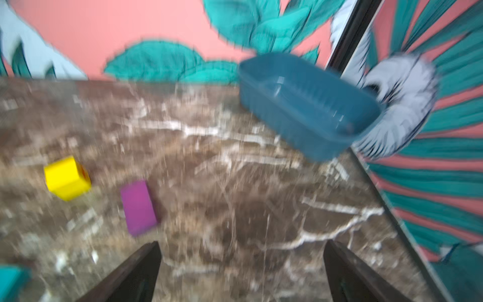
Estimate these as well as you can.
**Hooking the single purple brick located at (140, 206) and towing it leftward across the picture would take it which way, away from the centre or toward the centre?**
away from the centre

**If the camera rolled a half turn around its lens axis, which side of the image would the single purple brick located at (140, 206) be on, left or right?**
right

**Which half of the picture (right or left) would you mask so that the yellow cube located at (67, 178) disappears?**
left

